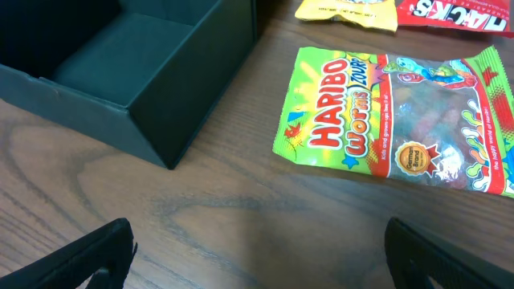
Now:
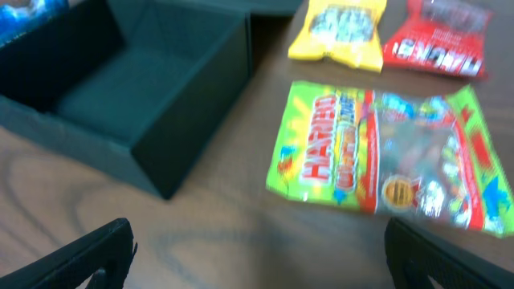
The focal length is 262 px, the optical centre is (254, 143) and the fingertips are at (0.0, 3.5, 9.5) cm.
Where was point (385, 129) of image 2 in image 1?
[399, 93]
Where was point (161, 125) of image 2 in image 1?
[160, 86]
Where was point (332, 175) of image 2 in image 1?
[342, 141]
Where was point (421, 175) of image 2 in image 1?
[437, 140]
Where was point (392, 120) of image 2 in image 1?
[407, 84]
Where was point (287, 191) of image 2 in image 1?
[294, 158]
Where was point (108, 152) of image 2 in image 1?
[106, 114]
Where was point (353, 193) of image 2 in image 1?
[365, 159]
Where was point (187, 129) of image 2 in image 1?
[189, 94]
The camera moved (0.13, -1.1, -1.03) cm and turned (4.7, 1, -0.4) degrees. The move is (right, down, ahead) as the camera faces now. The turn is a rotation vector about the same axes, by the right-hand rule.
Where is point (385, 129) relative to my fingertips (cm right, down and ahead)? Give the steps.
Same point in image 1: (399, 93)
Lens distortion: small
With the camera's turn undone = (399, 93) rotated by (-4.7, -1, 0.4) degrees = (392, 116)
Parallax in y = 116 - 129 = -13 px
Pixels from centre = 116 - 143 = -27 px
Depth = (focal length · move down - pixels from centre · move ahead) / parallax = (262 · (-1.1) - (-27) · (-1.03)) / (-13) = (-288.2 - 27.81) / (-13) = -316.01 / (-13) = 24.3 cm
Right of the camera = (x - centre x) · depth / focal length = (385 - 254) · 24.3 / 262 = 12.2 cm
Down from the camera = (y - centre y) · depth / focal length = (129 - 143) · 24.3 / 262 = -1.3 cm
From the fingertips = (right, down, depth) - fingertips = (12.2, -1.3, 24.3) - (0.0, 3.5, 9.5) = (12.2, -4.8, 14.8) cm
Between the fingers? no
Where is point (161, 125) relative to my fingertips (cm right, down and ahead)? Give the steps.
Same point in image 1: (160, 86)
Lens distortion: small
With the camera's turn undone = (160, 86) rotated by (-4.7, -1, 0.4) degrees = (157, 107)
Parallax in y = 107 - 125 = -18 px
Pixels from centre = 107 - 143 = -36 px
Depth = (focal length · move down - pixels from centre · move ahead) / parallax = (262 · (-1.1) - (-36) · (-1.03)) / (-18) = (-288.2 - 37.08) / (-18) = -325.28 / (-18) = 18.1 cm
Right of the camera = (x - centre x) · depth / focal length = (161 - 254) · 18.1 / 262 = -6.4 cm
Down from the camera = (y - centre y) · depth / focal length = (125 - 143) · 18.1 / 262 = -1.2 cm
From the fingertips = (right, down, depth) - fingertips = (-6.4, -1.2, 18.1) - (0.0, 3.5, 9.5) = (-6.4, -4.7, 8.6) cm
Between the fingers? no
